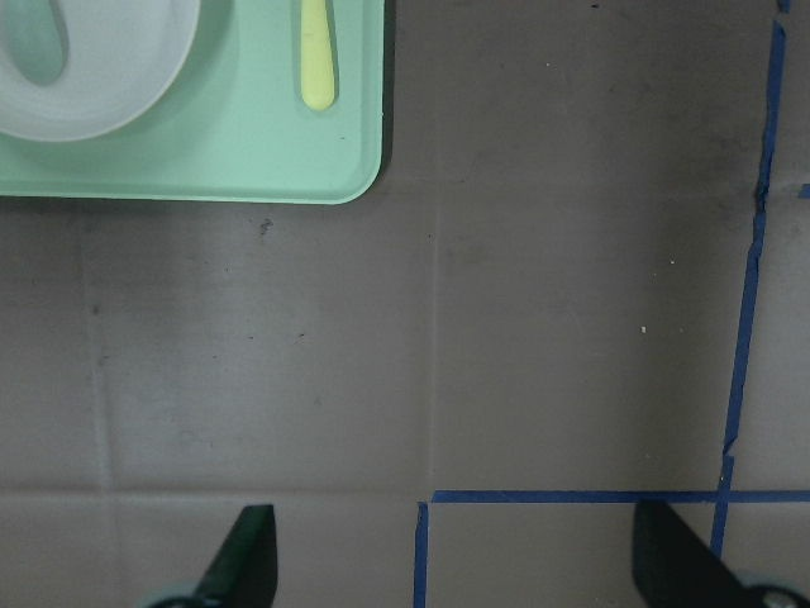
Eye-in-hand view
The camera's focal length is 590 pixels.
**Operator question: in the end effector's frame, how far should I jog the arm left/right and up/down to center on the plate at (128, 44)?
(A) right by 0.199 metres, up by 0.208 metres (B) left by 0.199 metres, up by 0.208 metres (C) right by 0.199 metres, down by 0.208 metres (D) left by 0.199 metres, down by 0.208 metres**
B

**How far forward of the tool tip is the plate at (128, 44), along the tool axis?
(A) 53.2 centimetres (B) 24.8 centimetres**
B

